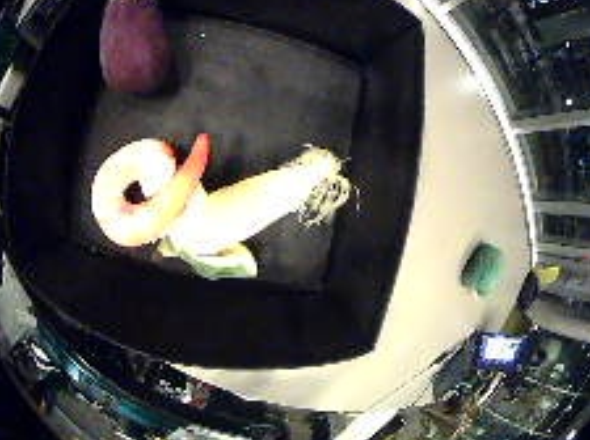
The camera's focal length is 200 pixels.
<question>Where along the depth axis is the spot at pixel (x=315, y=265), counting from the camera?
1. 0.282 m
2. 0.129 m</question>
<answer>1</answer>
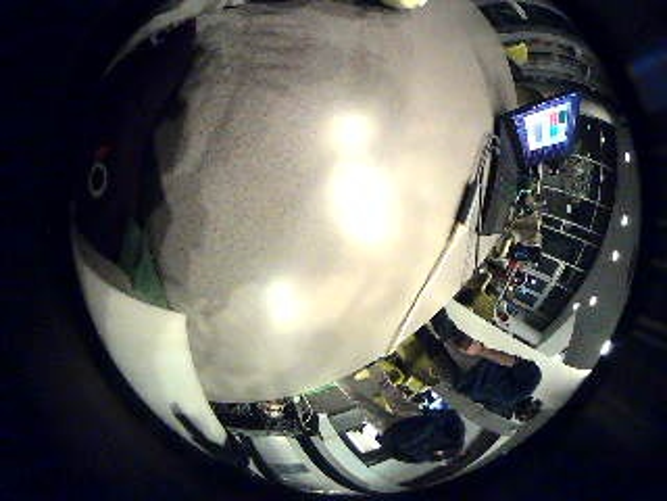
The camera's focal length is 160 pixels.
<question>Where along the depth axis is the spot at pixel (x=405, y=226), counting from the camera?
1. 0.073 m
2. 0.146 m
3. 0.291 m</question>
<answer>2</answer>
